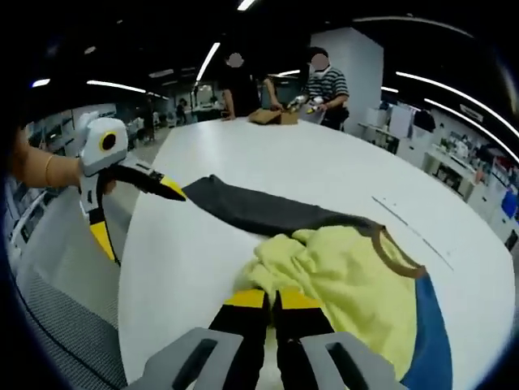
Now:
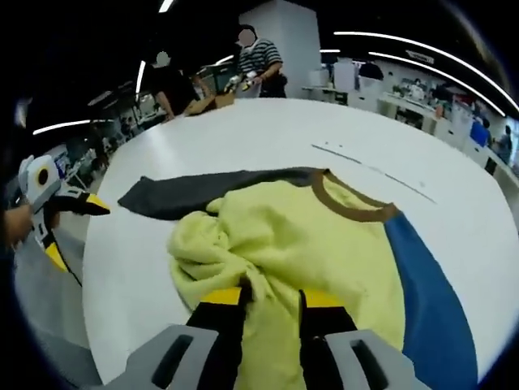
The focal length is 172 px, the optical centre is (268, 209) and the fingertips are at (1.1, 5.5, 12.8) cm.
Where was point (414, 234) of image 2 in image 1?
[433, 293]
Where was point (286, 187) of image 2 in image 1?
[354, 234]
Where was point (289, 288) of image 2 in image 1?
[344, 314]
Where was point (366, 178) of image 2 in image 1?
[409, 239]
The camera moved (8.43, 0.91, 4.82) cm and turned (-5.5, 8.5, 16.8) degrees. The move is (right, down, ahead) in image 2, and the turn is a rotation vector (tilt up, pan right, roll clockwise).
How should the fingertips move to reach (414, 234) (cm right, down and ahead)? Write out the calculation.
Same point in image 1: (433, 293)
Lens distortion: too large to triangulate
Estimated depth ≈ 16.1 cm
Right of the camera ≈ 18.8 cm
Down from the camera ≈ 3.2 cm
From the fingertips = (right, down, depth) − fingertips = (18.8, 3.2, 16.1) − (1.1, 5.5, 12.8) = (17.7, -2.3, 3.3) cm
Would closing now pinch that exact spot? no
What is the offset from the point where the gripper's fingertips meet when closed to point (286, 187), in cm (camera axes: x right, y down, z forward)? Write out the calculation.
Same point in image 1: (354, 234)
Lens distortion: too large to triangulate
Estimated depth ≈ 22.8 cm
Right of the camera = (x − centre x) × depth ÷ focal length = (286 − 268) × 22.8 ÷ 172 = 2.4 cm
Down from the camera = (y − centre y) × depth ÷ focal length = (187 − 209) × 22.8 ÷ 172 = -2.9 cm
From the fingertips = (right, down, depth) − fingertips = (2.4, -2.9, 22.8) − (1.1, 5.5, 12.8) = (1.3, -8.4, 10.0) cm
Would closing now pinch that exact spot? no
